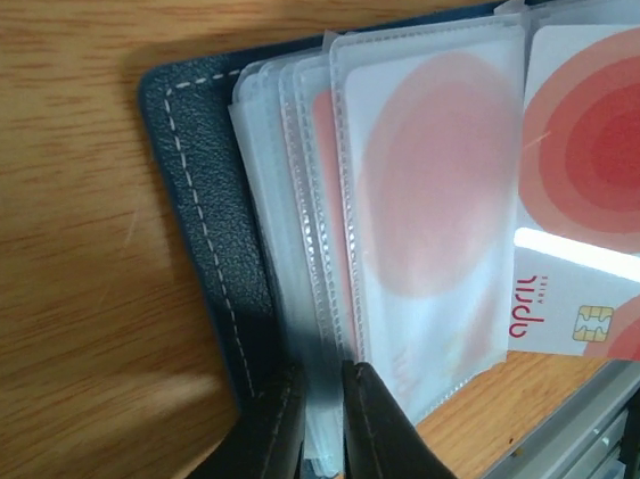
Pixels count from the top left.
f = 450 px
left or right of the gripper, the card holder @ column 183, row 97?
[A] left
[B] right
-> [A]
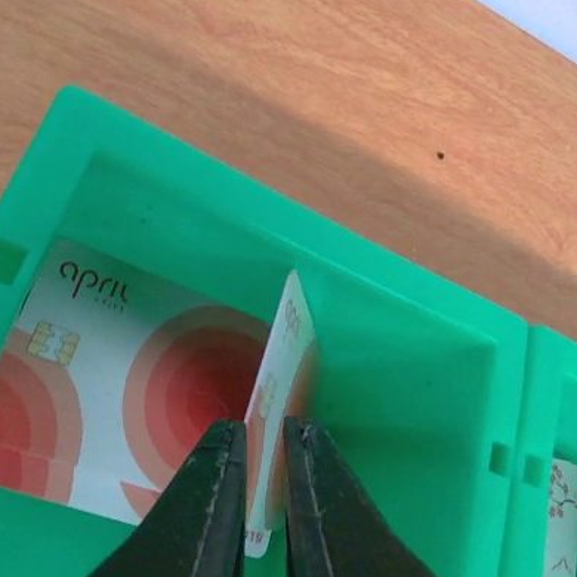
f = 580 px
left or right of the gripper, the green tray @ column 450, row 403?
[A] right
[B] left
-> [A]
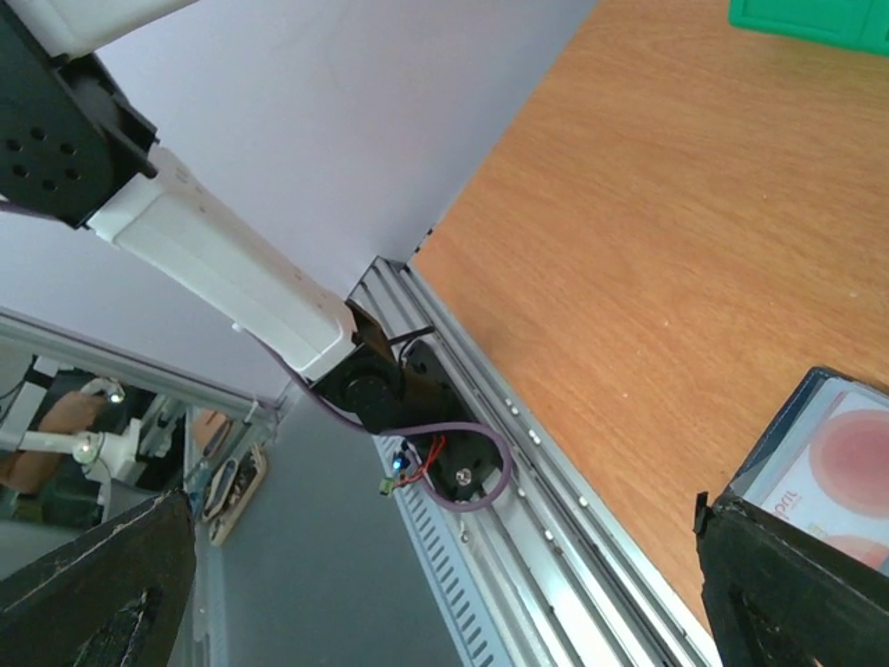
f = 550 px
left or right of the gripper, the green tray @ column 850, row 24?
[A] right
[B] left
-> [A]
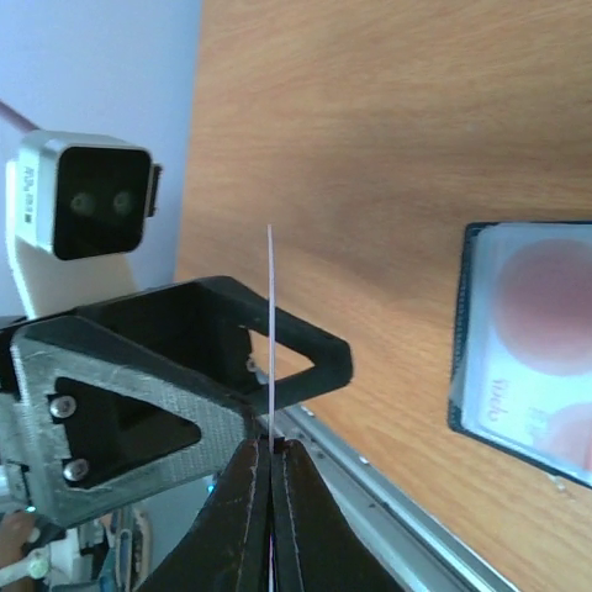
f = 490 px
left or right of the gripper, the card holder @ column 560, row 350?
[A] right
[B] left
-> [A]
